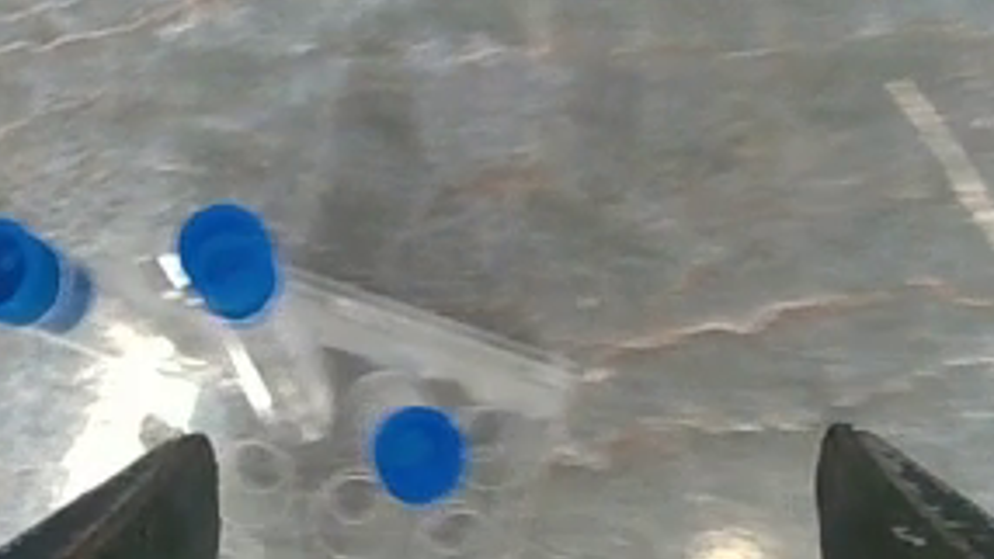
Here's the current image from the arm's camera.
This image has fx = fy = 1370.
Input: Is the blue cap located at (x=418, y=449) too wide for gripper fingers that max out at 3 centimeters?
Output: no
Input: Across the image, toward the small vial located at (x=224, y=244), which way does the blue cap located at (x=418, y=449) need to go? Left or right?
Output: left
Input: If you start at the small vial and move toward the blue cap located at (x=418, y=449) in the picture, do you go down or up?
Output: down
